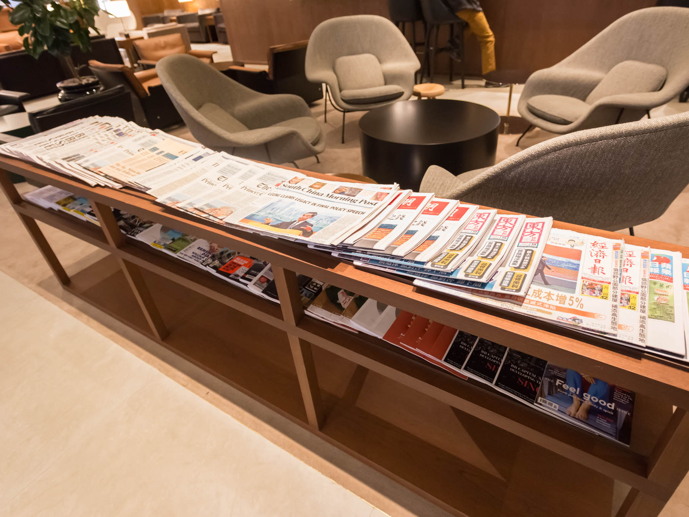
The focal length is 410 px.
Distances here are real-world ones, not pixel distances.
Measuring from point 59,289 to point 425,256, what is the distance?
1958 mm

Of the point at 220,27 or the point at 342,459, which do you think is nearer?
the point at 342,459

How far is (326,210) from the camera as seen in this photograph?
901 millimetres

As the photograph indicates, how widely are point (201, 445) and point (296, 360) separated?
1.57ft

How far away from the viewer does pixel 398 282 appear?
0.74m

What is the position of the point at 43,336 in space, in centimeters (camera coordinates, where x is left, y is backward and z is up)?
(123, -172, -32)

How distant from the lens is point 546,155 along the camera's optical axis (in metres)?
1.05

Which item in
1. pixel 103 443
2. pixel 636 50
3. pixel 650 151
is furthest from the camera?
pixel 636 50

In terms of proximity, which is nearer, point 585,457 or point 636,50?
point 585,457

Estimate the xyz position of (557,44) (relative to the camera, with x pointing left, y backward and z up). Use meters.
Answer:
(-2.27, -4.22, 2.28)

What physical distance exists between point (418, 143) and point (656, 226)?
1.31 m

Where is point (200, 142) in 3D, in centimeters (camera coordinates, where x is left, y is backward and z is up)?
(81, -233, 66)

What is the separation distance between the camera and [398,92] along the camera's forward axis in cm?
316

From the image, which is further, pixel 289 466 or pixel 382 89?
pixel 382 89

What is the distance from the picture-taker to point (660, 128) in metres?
0.98

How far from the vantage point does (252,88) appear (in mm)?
3953

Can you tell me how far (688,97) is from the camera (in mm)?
3496

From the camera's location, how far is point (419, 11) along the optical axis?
439 centimetres

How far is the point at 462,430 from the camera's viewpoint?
3.69 ft

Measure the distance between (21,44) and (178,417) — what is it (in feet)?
25.5

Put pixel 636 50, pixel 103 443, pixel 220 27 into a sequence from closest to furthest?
pixel 103 443 < pixel 636 50 < pixel 220 27

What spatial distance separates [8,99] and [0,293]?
2.69m

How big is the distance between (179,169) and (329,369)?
77 cm
